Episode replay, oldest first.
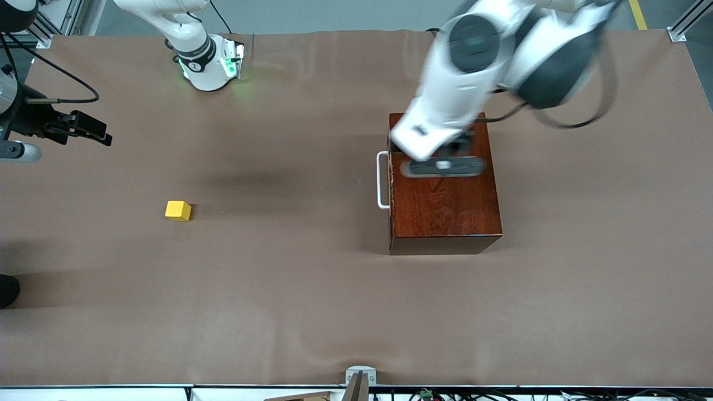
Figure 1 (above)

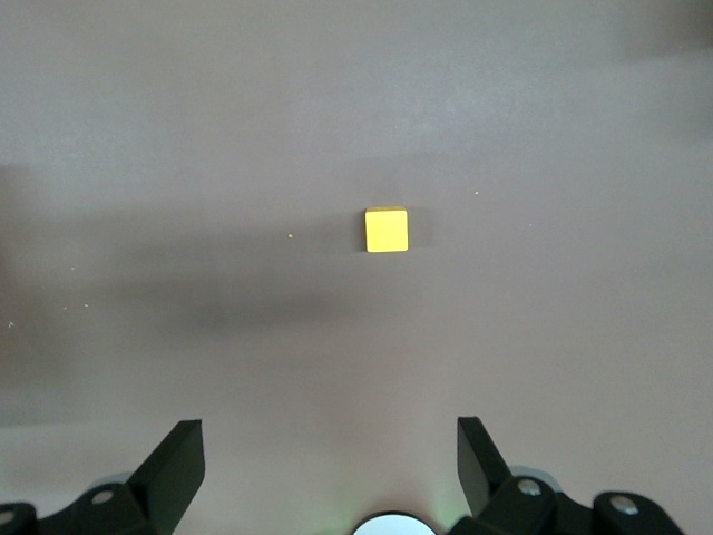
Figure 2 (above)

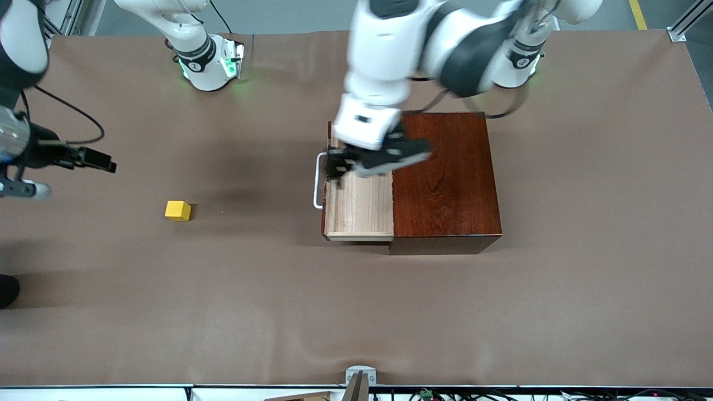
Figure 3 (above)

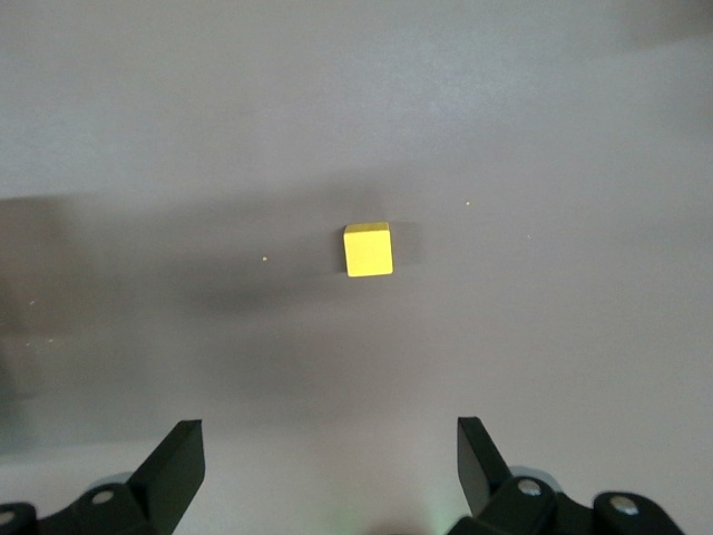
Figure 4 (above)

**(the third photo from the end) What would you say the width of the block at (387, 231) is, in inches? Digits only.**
2.1

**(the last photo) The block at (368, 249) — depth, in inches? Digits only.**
18.3

